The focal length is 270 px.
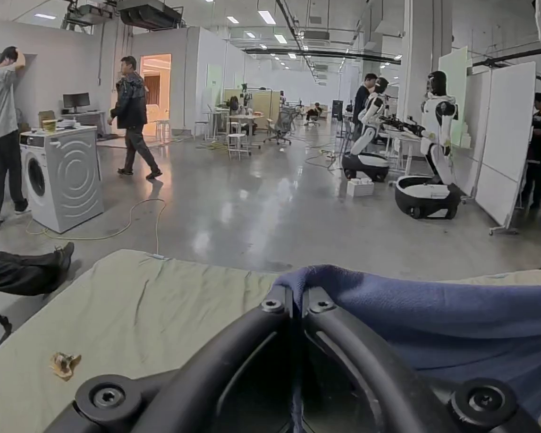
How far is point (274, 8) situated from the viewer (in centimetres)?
568.5

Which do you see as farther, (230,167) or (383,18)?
(383,18)

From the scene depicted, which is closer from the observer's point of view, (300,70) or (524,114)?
(524,114)

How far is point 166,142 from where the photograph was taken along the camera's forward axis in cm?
590.4

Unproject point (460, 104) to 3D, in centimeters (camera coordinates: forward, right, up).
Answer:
(279.0, 257.8, 144.1)

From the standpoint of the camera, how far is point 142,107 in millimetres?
3011

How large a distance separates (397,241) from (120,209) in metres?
2.656

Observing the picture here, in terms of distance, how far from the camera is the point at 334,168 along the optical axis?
14.430ft

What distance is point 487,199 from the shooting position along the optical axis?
98.34 inches

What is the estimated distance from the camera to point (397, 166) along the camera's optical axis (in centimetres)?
393.8

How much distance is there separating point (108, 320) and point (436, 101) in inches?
116.07

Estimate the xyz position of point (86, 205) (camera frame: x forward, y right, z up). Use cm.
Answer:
(213.1, -169.2, 3.1)

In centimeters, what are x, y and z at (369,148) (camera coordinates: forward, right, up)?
(422.2, 166.8, 111.5)

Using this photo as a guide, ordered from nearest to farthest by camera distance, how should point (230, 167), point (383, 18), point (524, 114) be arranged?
point (524, 114) < point (230, 167) < point (383, 18)

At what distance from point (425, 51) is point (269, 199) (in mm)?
4707

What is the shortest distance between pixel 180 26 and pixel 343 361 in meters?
7.891

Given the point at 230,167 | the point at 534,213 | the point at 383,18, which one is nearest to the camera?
the point at 534,213

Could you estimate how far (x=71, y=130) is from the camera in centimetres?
179.3

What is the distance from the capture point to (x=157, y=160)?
457.4 centimetres

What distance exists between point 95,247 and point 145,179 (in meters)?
1.953

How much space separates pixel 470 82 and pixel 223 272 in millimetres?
4067

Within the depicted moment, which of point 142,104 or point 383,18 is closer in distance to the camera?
point 142,104

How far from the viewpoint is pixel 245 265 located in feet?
6.224
